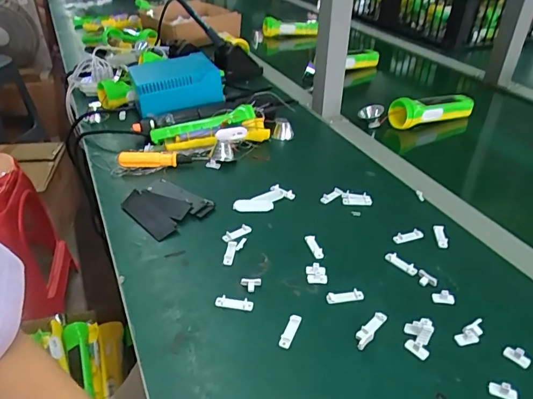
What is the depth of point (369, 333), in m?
0.39
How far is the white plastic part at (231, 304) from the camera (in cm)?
42.0
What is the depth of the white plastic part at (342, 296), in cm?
42.6
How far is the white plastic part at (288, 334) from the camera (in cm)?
39.4
